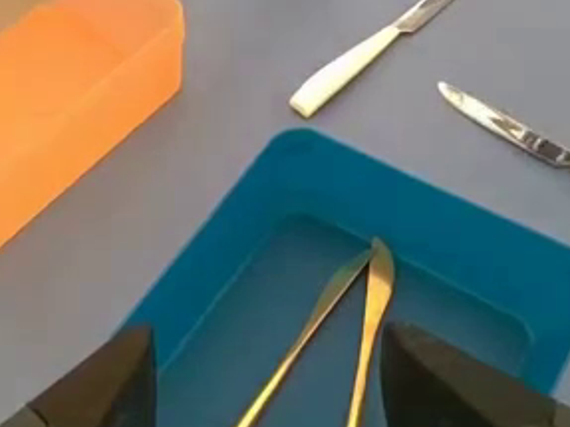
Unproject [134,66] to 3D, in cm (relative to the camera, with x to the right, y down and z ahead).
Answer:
(-10.0, -9.7, 42.5)

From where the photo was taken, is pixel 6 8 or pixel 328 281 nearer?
pixel 328 281

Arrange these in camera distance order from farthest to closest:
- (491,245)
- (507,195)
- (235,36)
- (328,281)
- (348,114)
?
(235,36)
(348,114)
(507,195)
(328,281)
(491,245)

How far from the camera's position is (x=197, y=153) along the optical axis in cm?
46.3

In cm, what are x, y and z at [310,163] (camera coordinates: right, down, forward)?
(1.4, -2.9, 39.8)

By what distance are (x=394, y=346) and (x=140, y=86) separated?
379mm

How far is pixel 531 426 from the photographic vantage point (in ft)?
0.239

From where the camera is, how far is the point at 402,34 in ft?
1.740

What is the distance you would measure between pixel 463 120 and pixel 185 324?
9.76 inches

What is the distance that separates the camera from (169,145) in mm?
468

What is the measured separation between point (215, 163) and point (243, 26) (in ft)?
0.475

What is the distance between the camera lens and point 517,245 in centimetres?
35.3

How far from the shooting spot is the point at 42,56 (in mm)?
518

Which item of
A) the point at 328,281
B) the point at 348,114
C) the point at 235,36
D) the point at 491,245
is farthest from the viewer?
the point at 235,36

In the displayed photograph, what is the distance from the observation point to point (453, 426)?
0.083 metres

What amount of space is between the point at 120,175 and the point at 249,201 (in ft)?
0.400

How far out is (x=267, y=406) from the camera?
1.169ft

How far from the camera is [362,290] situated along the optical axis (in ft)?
1.306

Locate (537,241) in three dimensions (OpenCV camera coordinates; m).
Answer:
(0.126, 0.015, 0.345)

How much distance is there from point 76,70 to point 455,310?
1.107 feet

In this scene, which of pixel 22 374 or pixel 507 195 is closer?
pixel 22 374

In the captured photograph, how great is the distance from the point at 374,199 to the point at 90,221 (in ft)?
0.617

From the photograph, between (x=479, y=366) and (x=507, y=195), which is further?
(x=507, y=195)
